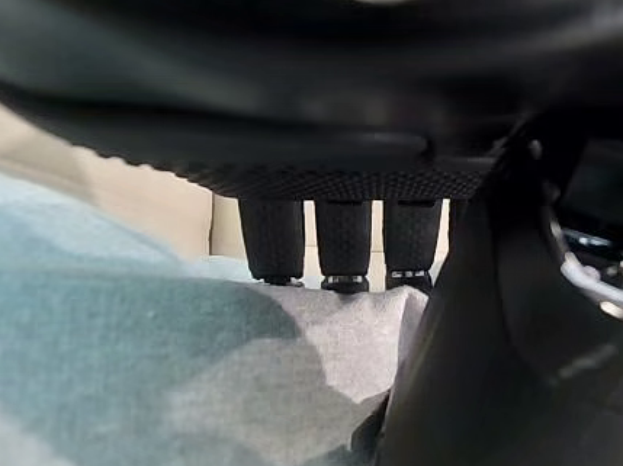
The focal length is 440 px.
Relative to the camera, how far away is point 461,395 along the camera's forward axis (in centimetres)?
7.8

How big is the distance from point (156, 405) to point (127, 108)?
3.05 inches

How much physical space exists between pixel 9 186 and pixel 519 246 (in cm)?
16.0

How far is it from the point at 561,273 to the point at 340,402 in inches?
3.42

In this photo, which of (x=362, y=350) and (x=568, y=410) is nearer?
(x=568, y=410)

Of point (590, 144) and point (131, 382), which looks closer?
point (590, 144)

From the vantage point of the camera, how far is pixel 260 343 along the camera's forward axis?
13.3cm

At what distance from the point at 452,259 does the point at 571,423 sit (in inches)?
1.36

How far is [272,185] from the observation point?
0.106 meters

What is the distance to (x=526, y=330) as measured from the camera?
0.065 metres

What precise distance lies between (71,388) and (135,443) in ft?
0.067

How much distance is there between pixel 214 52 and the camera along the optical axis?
0.066m

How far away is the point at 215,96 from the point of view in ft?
0.237

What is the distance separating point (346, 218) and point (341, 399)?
0.176 feet

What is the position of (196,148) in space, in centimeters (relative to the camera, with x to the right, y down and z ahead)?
(-2.0, -1.5, 8.3)

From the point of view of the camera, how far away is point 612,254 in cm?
6.5

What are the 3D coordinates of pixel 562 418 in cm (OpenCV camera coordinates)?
(4.3, 3.2, 6.8)

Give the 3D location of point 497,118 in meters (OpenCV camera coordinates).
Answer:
(0.030, -0.019, 0.069)

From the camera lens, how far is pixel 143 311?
0.131 meters

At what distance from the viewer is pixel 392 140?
0.244ft
